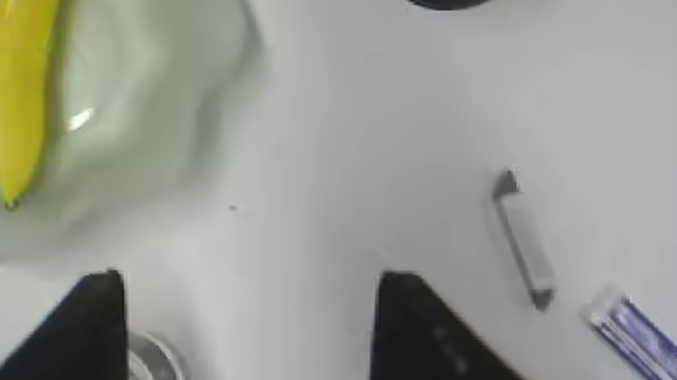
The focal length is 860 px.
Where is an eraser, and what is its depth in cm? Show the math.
Position in the image: (639, 340)
Edges: (622, 358), (654, 326)
Size in pixels = sqrt((654 - 622)**2 + (358 - 326)**2) = 45 px
Actual size ~ 2.1 cm
Depth = focal length * actual size / size in pixels = 860 * 2.1 / 45 = 40.1 cm
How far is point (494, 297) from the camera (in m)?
0.40
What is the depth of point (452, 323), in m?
0.10
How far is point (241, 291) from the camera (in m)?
0.41
